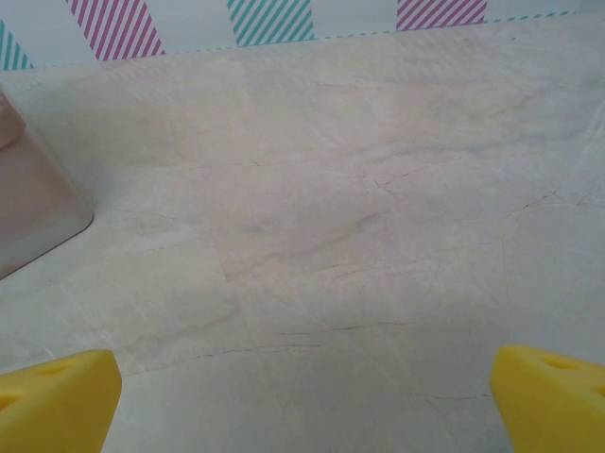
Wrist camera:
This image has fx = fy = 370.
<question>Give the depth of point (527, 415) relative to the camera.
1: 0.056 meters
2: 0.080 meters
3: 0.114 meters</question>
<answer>2</answer>
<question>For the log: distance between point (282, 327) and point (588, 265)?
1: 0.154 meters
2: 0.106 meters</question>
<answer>1</answer>
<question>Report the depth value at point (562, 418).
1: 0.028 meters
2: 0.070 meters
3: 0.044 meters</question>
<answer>2</answer>
